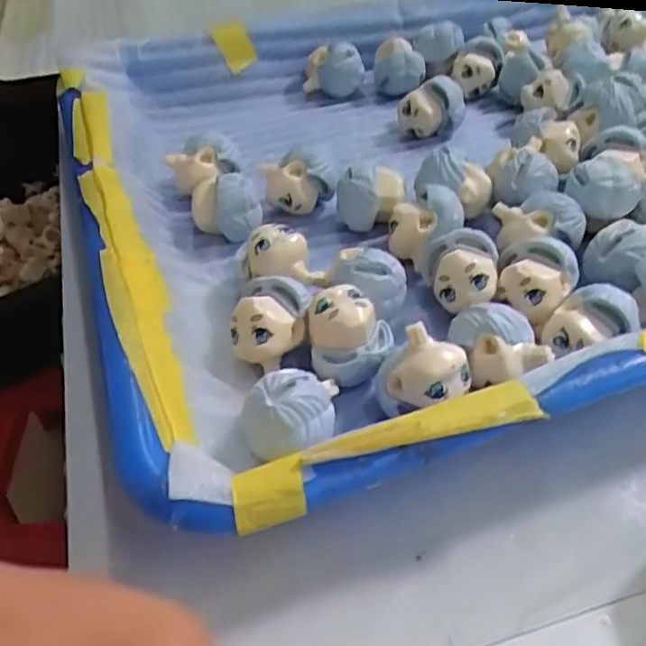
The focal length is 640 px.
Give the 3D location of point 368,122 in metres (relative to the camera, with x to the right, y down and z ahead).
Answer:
(0.021, -0.093, 0.299)

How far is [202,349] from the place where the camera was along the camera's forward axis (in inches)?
7.62

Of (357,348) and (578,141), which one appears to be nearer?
(357,348)

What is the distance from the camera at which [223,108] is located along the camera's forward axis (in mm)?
319

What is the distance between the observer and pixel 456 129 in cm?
28.1

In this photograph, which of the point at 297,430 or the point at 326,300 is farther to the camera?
the point at 326,300

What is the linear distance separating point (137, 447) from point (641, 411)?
5.40 inches

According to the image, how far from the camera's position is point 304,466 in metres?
0.142

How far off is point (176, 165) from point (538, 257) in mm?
139

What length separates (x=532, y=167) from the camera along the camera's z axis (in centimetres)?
22.7

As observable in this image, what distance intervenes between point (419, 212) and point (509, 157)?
0.044 meters

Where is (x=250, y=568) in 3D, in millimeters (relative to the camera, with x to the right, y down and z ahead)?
(-16, 54, 142)

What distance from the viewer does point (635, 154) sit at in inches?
9.25

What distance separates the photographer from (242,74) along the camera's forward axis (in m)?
0.310

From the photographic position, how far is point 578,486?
169 mm

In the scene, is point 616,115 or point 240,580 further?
point 616,115

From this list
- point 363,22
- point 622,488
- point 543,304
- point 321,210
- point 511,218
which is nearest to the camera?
point 622,488

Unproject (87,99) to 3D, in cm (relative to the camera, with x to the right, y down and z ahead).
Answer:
(-10.4, -9.8, 28.3)

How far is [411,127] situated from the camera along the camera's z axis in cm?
27.5

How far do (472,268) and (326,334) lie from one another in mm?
50

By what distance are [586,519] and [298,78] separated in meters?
0.244

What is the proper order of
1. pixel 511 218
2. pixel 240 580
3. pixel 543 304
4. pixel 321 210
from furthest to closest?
pixel 321 210 → pixel 511 218 → pixel 543 304 → pixel 240 580

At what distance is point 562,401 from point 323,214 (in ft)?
0.407
